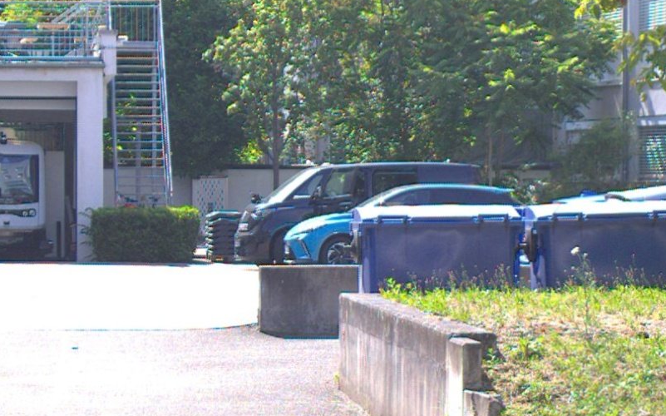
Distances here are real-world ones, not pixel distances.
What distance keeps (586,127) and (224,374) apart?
155 feet

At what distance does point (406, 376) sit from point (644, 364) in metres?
3.51

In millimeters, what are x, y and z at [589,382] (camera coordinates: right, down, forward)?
(1325, 893, 14738)

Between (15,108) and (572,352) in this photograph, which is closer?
(572,352)

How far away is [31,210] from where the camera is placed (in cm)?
5798

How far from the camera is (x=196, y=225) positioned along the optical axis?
2152 inches

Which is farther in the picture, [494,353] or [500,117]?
[500,117]

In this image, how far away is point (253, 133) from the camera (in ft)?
223

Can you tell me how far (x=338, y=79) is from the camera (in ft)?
204

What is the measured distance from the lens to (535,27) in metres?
61.3

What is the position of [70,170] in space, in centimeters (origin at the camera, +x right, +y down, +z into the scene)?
(-539, -75, 5836)

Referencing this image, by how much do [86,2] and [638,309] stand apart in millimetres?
52322

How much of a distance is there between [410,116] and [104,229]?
9.82 m

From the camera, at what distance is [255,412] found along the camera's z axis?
1894 centimetres

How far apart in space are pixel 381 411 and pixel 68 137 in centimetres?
4913

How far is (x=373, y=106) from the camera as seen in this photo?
63.1 m

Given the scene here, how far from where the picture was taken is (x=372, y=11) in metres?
63.6

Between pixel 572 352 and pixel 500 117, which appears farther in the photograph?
pixel 500 117

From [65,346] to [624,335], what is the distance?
11128mm

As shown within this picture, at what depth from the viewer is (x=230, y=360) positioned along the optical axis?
78.7ft

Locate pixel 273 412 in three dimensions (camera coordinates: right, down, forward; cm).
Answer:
(-39, 135, 1894)
